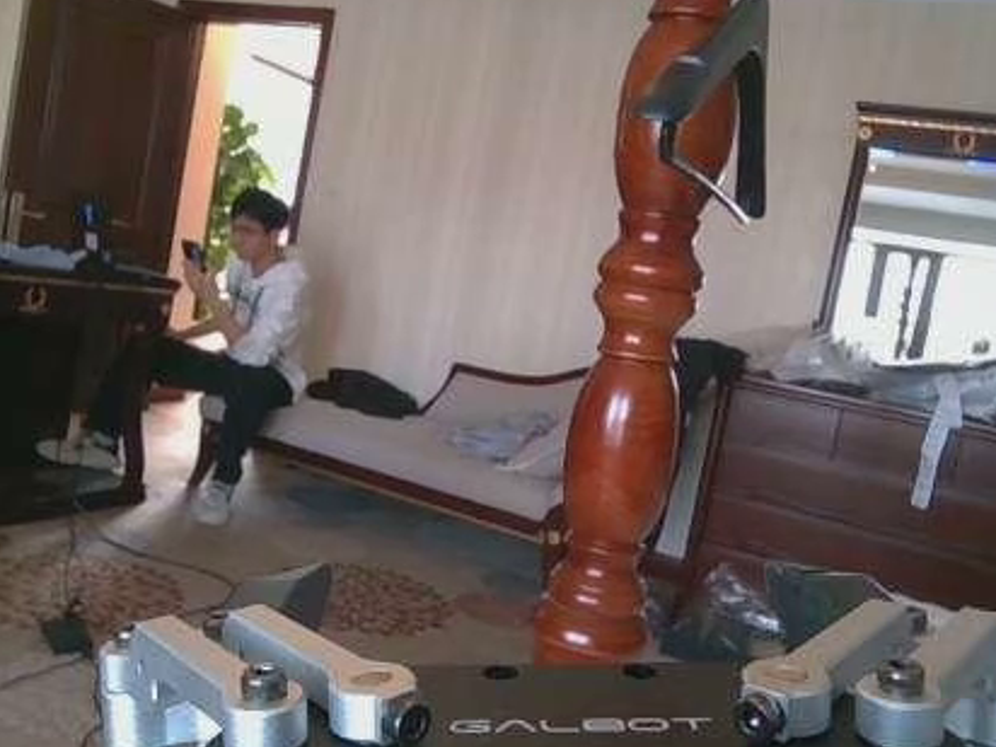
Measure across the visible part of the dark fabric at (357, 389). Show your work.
True size ~ 42.7 cm
Edge pixels: (323, 379), (418, 408)
Apparent size = sqrt((418 - 323)**2 + (408 - 379)**2) = 99 px
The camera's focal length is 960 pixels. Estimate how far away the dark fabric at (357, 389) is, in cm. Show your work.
Depth = focal length * true size / apparent size = 960 * 42.7 / 99 = 414.1 cm
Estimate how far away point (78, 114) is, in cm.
433.3
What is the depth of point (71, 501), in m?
3.14
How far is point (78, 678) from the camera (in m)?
2.12
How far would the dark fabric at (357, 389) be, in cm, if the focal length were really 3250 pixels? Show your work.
Depth = focal length * true size / apparent size = 3250 * 42.7 / 99 = 1401.8 cm
